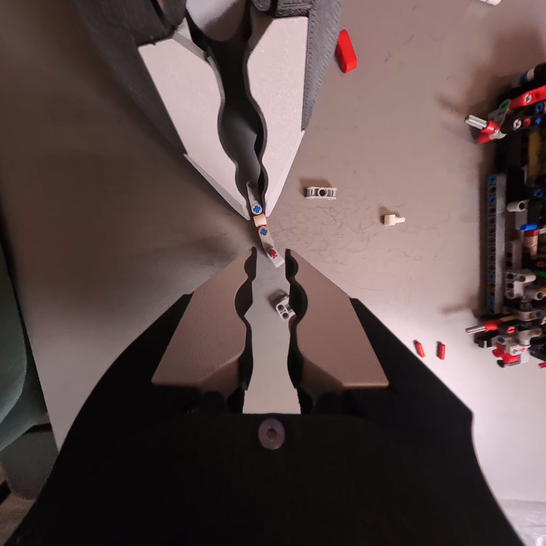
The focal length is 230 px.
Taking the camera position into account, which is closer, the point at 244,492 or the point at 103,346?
the point at 244,492

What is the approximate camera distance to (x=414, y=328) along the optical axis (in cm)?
20.9

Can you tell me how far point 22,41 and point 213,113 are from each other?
14.9 cm

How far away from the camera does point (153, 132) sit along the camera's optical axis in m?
0.158

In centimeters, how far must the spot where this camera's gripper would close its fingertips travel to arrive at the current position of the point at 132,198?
10.8

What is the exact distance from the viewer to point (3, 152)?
151 mm

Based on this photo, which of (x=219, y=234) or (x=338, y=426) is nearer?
(x=338, y=426)

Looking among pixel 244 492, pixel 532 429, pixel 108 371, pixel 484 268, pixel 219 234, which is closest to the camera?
pixel 244 492

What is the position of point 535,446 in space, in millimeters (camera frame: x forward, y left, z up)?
(254, -292, -192)

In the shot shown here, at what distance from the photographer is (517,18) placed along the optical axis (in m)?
0.167

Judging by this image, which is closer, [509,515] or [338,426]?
[338,426]

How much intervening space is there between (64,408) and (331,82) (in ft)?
1.075

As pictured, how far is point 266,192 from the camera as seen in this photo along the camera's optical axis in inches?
5.64

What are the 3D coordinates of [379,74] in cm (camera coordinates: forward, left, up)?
(16.5, -7.7, 14.3)

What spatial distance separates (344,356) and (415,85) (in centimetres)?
20.8

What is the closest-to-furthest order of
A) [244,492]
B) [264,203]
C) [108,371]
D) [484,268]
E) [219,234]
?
[244,492]
[108,371]
[264,203]
[219,234]
[484,268]

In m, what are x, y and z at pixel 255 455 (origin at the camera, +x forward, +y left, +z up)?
(0.046, 0.004, -0.037)

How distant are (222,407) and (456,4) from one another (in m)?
0.283

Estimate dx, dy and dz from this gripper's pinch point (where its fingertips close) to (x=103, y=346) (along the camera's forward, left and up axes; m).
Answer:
(0.030, 0.135, -0.073)

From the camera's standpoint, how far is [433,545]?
37mm

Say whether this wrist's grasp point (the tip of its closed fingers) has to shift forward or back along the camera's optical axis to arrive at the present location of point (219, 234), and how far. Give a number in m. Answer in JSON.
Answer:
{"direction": "forward", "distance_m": 0.023}

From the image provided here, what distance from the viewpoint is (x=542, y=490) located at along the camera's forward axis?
270 millimetres

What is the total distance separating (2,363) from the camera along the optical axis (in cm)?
15.2

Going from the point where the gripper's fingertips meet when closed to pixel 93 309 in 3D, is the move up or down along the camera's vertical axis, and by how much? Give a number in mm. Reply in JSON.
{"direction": "down", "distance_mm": 42}

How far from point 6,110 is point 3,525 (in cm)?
187.9

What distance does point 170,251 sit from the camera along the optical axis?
17.4 cm

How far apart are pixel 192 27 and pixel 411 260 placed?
206 millimetres
